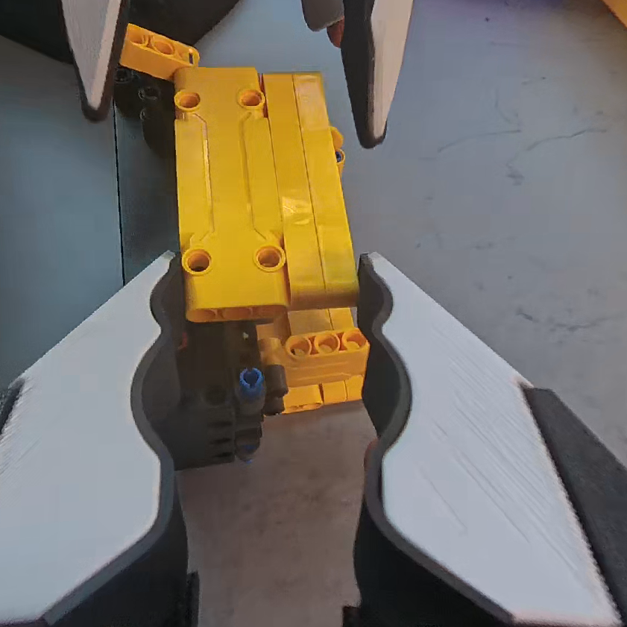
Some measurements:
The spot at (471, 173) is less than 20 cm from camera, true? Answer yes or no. No
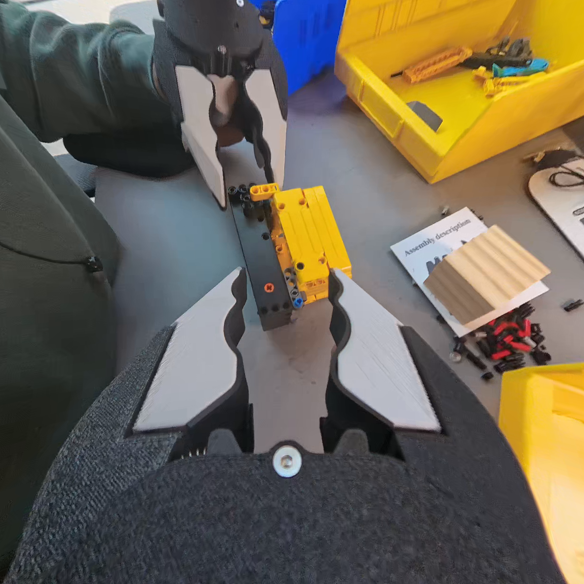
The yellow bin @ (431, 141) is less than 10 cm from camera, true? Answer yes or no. No
